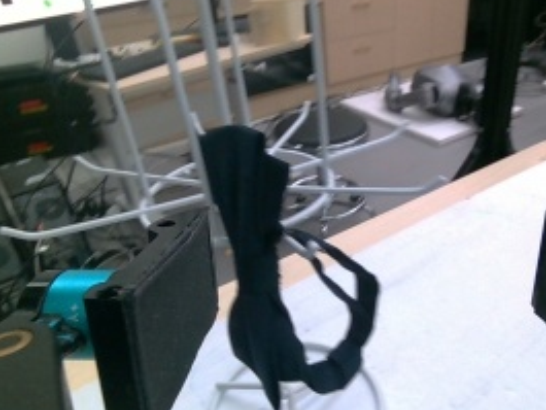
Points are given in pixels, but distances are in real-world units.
Prompt: Could you work out the distance between the spot at pixel x=118, y=349 and the spot at pixel x=258, y=264? Round it.
Response: Approximately 0.11 metres.

Prompt: Could you work out the distance between the spot at pixel x=435, y=124 and the spot at pixel x=345, y=400? Round it.
Response: Approximately 2.27 metres.

Prompt: Could you work out the distance between the spot at pixel x=528, y=336 and the spot at pixel x=116, y=56? Round it.
Response: Approximately 1.54 metres.

Prompt: The spot at pixel x=516, y=219 or the spot at pixel x=258, y=264: which one is nearer the camera?
Response: The spot at pixel x=258, y=264.

